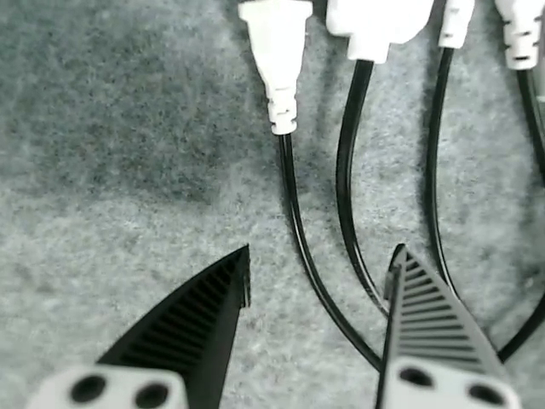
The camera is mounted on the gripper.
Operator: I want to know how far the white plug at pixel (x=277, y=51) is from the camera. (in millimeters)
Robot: 112 millimeters
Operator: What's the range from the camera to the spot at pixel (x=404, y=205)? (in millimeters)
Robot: 140 millimeters
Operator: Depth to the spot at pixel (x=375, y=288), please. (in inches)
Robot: 5.5 inches
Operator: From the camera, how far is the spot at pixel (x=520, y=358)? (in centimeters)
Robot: 15.6 centimeters
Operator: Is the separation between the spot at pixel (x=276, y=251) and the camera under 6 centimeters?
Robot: no
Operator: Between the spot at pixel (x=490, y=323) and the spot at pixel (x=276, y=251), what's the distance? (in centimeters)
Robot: 9.0 centimeters
